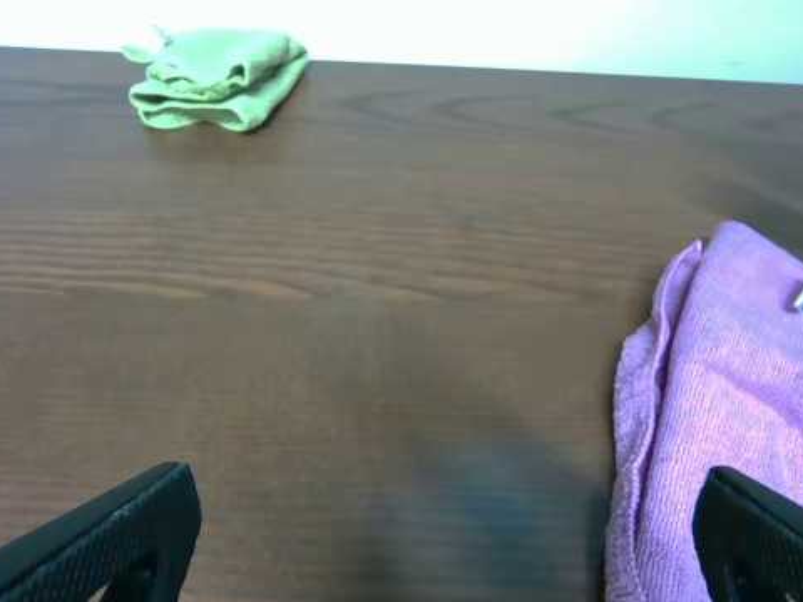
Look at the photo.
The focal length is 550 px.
What side-to-side motion aligns the claw with the cloth at (x=748, y=393) in centimetres?
right by 15

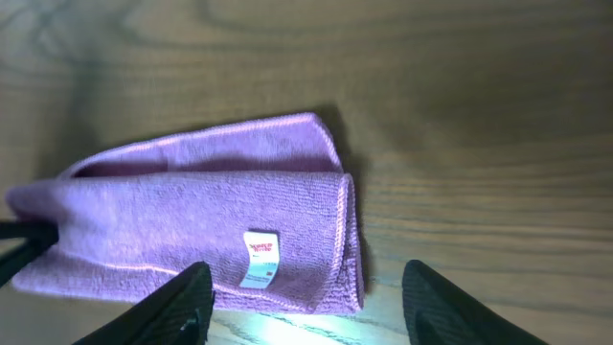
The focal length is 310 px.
What side-to-side motion aligns the claw with the cloth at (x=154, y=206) in centimetres?
left by 11

